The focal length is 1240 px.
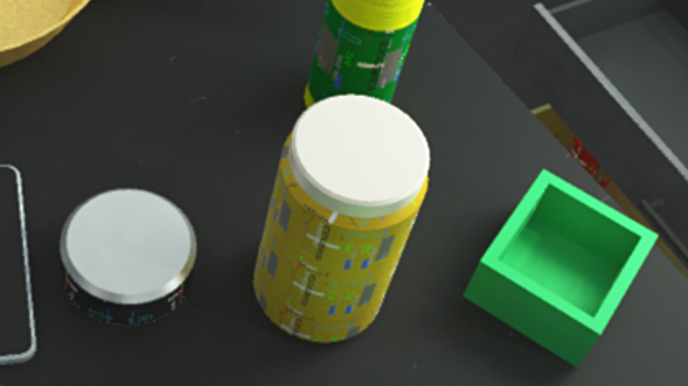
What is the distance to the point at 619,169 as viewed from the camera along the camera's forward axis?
1.673 m

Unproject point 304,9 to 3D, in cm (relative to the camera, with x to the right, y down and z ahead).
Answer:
(-3.0, -14.2, 95.5)

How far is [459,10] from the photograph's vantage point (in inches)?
87.01

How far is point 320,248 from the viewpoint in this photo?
0.701m

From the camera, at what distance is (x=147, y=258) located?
0.759 metres

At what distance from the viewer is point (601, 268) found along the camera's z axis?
0.859 m

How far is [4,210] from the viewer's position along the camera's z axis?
79.1cm

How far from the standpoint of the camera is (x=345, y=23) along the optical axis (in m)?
0.808

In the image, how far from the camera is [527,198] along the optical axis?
0.830 meters

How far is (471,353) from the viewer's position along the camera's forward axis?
805 mm
